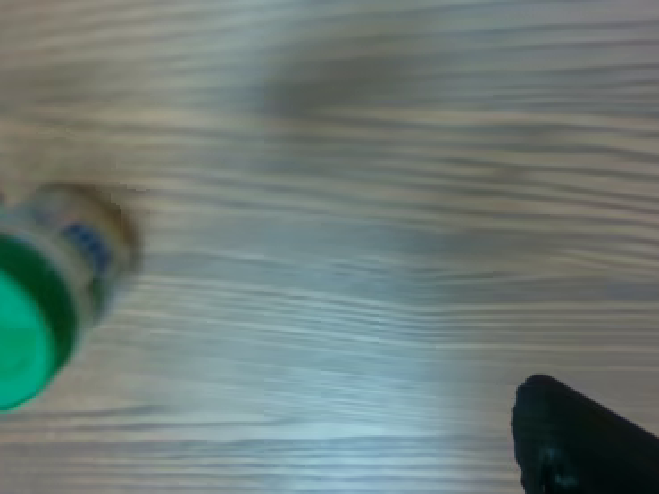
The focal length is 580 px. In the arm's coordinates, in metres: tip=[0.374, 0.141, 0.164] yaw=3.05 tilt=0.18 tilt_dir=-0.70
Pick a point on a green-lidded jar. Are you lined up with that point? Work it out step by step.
Green-lidded jar: at (4, 298)
Going straight down, the gripper lands at: (319, 148)
Gap right in the picture ≈ -0.106 m
Gap up in the picture ≈ -0.039 m
Picture right, in the arm's axes = (cos(yaw), sin(yaw)) = (cos(3.05), sin(3.05)) = (-0.996, 0.091)
Picture up, in the arm's axes = (-sin(yaw), cos(yaw)) = (-0.091, -0.996)
Move = gap right * picture right + gap up * picture up = -0.106 * (-0.996, 0.091) + (-0.039) * (-0.091, -0.996) = (0.109, 0.029) m
Target = tip + move = (0.374, 0.141) + (0.109, 0.029) = (0.483, 0.170) m
Length of the move = sqrt(0.109^2 + 0.029^2) = 0.113 m
Lined up (within 0.02 m)? 0.113 >= 0.02, so no
